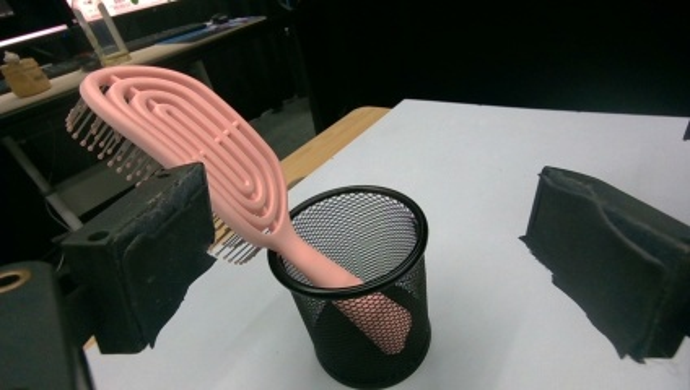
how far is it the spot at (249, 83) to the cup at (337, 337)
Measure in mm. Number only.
2278

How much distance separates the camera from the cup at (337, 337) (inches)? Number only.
8

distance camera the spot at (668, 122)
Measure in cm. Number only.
39

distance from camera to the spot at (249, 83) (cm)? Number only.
225

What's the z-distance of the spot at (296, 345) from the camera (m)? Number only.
0.26

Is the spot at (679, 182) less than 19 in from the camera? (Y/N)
Y.

